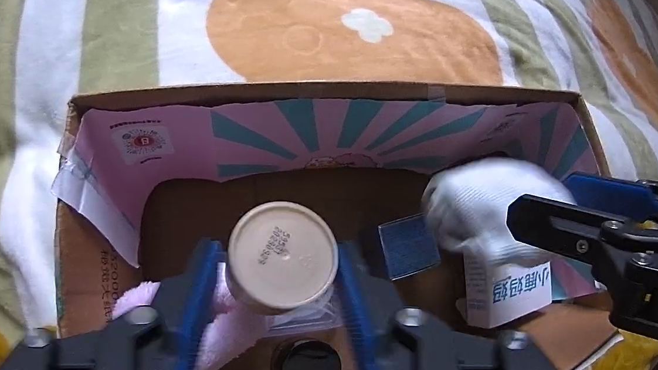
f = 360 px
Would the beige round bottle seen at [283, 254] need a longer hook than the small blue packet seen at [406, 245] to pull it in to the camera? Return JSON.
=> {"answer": "no"}
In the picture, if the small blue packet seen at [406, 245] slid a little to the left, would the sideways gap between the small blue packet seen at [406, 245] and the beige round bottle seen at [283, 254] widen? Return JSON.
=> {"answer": "no"}
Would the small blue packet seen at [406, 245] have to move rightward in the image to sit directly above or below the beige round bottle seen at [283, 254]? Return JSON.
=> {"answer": "no"}
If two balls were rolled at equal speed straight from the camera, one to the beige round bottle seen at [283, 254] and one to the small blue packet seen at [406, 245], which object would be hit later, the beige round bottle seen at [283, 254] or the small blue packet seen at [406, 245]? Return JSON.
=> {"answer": "the small blue packet"}
